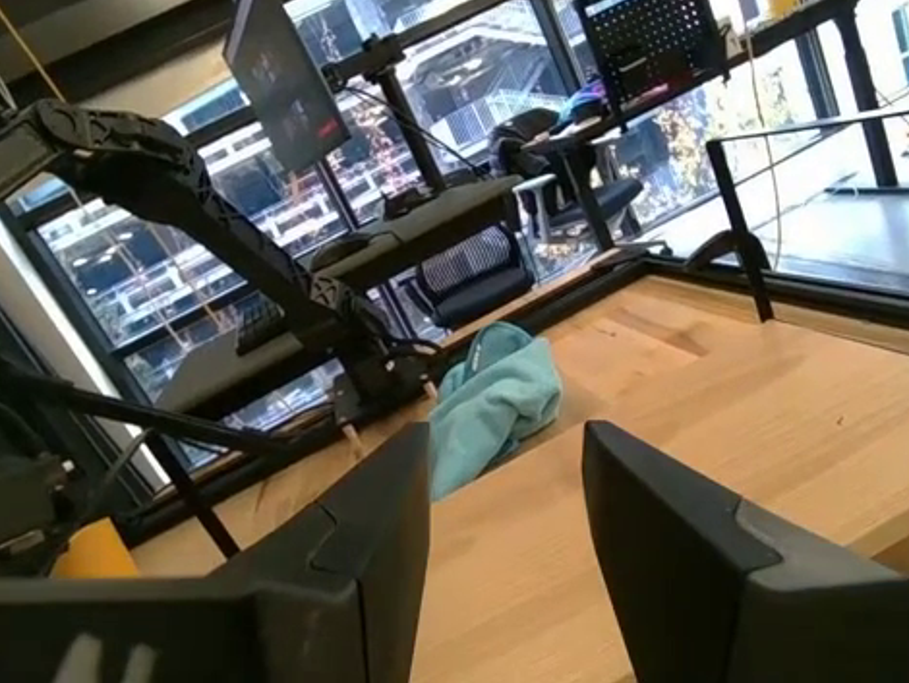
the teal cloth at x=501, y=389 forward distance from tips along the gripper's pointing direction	14.7 in
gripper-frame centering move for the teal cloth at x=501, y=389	right: 1.0 in; down: 6.5 in
